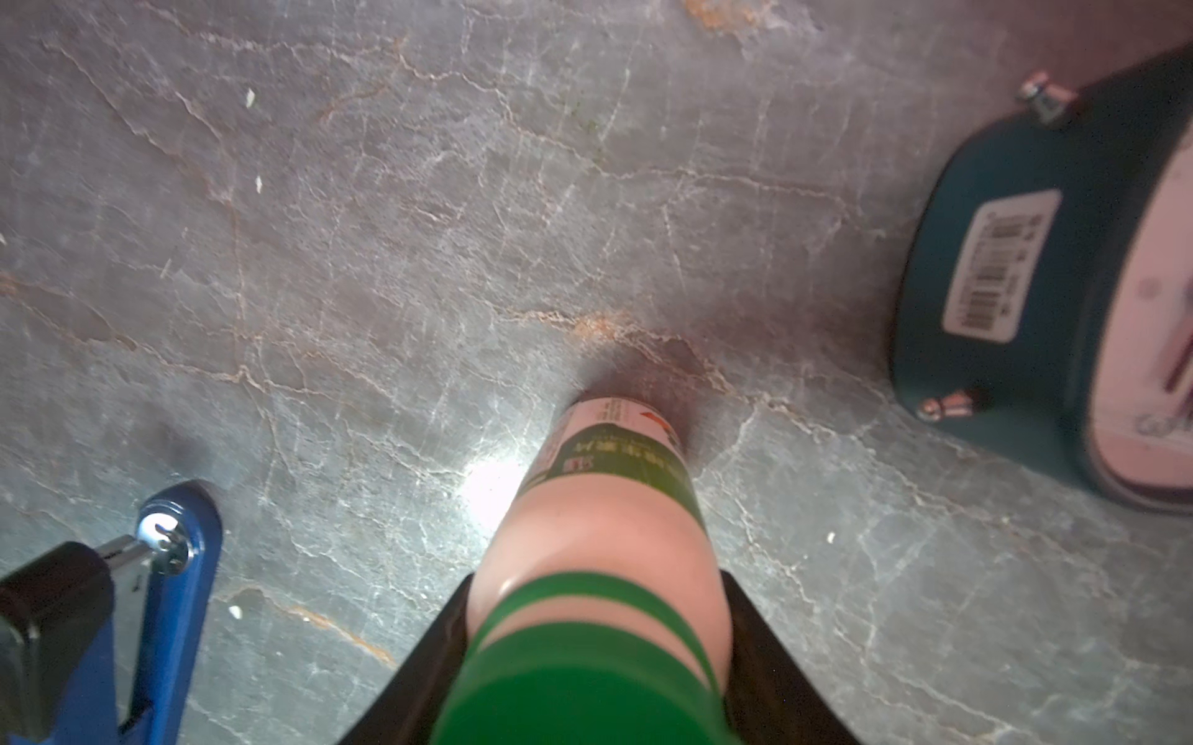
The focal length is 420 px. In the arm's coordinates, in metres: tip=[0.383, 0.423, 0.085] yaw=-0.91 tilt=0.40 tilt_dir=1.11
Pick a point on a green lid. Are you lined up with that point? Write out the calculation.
Green lid: at (578, 684)
Where the gripper would land: (616, 485)
Offset right in the image ~ 0.006 m (measured parallel to the ground, though from here the point appears left of the landing spot)
Offset up in the image ~ 0.018 m (measured parallel to the ground, though from here the point appears below the landing spot)
Image right, in the arm's axes = (cos(yaw), sin(yaw)) = (cos(-0.91), sin(-0.91)) = (0.614, -0.790)
Image up, in the arm's axes = (-sin(yaw), cos(yaw)) = (0.790, 0.614)
Move = offset right * image right + offset up * image up = 0.006 * (0.614, -0.790) + 0.018 * (0.790, 0.614) = (0.018, 0.006) m
New position = tip + move = (0.383, 0.423) + (0.018, 0.006) = (0.401, 0.429) m
Distance to move = sqrt(0.018**2 + 0.006**2) = 0.019 m
Lined up (within 0.02 m)? 0.019 < 0.02, so yes
